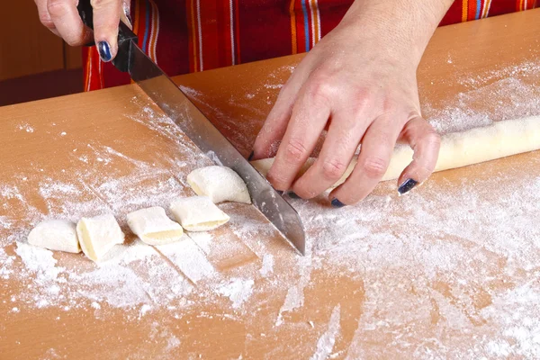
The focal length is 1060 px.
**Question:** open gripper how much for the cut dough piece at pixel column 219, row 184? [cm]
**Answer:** Something like 2.4 cm.

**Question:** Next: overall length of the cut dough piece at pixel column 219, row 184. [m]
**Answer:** Estimated 0.041 m.

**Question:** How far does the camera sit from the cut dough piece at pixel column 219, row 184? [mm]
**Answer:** The depth is 679 mm.

